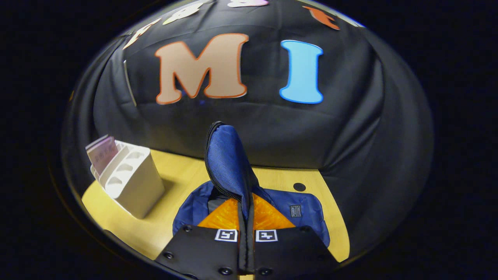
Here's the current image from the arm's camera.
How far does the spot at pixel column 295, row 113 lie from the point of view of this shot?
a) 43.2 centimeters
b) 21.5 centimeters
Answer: a
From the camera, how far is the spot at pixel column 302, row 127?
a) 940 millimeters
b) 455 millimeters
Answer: b
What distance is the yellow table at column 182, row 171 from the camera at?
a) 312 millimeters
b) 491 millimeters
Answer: b
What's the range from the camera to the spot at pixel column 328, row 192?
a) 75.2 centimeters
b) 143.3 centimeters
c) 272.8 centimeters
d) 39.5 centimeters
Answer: d
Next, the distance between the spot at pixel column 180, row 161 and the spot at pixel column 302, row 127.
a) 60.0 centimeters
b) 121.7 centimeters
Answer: a
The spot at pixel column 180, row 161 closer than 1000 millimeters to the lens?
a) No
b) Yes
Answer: b
